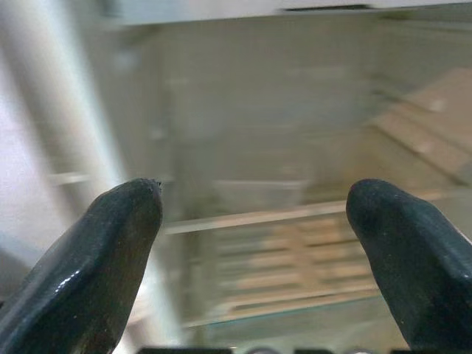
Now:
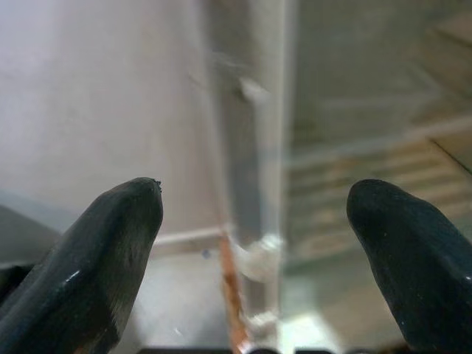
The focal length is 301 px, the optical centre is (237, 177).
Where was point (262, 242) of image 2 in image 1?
hidden
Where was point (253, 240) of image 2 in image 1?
hidden
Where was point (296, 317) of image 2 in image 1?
out of view
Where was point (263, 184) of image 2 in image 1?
hidden
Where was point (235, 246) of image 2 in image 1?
hidden
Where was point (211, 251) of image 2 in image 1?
hidden
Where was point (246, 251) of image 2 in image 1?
hidden
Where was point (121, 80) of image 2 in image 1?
hidden
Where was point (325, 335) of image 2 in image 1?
out of view
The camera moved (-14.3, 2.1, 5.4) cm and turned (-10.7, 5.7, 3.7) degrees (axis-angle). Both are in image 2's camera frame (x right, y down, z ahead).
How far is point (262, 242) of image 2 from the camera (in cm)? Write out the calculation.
In image 1: hidden, so can't triangulate
Depth by eye ≈ 19.0 cm
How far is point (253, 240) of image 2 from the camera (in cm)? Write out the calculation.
In image 1: hidden, so can't triangulate
Depth by eye ≈ 18.8 cm
